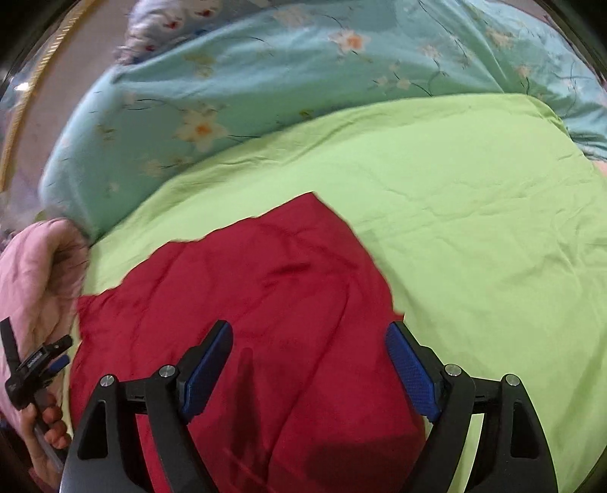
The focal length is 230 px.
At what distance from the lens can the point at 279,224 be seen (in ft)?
0.652

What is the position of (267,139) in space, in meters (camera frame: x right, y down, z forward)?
(-0.077, -0.235, 0.412)

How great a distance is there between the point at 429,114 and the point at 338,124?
0.180 m

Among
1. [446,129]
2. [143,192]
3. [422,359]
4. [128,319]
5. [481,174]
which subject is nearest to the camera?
[422,359]

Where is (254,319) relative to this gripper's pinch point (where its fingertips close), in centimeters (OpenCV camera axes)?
(-3.4, 0.1, 1.4)

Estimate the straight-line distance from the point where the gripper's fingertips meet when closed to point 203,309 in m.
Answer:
0.087

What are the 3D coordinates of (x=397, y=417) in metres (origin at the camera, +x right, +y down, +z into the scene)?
(0.042, 0.073, 0.085)

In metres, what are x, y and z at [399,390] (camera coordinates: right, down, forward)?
(0.045, 0.063, 0.094)

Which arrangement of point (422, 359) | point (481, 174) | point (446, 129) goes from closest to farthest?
point (422, 359)
point (481, 174)
point (446, 129)

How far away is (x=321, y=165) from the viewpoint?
14.19 inches

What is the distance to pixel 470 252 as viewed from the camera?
199 millimetres

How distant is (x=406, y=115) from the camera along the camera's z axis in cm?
34.6

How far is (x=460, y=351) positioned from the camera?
0.155 meters

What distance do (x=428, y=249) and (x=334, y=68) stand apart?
35.9cm

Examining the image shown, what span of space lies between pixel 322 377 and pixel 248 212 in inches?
11.77

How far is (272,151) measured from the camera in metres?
0.411

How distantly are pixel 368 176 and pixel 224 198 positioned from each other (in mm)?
258

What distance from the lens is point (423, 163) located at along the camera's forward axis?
0.934 ft

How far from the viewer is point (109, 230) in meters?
0.515

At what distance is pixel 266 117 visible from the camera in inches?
15.08

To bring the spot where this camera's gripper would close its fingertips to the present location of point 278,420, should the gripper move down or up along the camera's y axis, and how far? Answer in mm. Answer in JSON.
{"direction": "down", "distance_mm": 43}

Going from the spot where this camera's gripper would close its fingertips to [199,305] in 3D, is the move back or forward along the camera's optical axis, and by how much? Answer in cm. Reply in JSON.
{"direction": "forward", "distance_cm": 3.7}

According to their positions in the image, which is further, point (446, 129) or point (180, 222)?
point (180, 222)

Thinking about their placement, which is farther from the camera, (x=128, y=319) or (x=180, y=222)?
(x=180, y=222)

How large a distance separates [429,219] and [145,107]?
52.5cm

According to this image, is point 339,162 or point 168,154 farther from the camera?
point 168,154

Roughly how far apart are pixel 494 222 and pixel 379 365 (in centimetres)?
22.3
